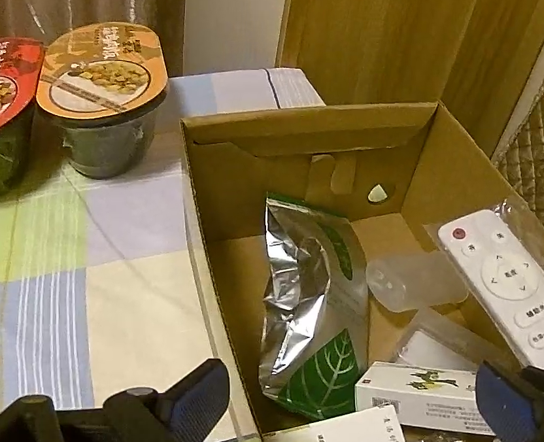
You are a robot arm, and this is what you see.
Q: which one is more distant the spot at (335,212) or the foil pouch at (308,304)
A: The spot at (335,212).
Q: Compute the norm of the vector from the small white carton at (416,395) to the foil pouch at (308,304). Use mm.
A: 96 millimetres.
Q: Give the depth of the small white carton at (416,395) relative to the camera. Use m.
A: 0.271 metres.
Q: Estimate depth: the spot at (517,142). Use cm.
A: 77.6 centimetres.
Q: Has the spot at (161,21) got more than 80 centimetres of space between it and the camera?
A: Yes.
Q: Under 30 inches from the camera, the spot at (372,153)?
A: Yes.
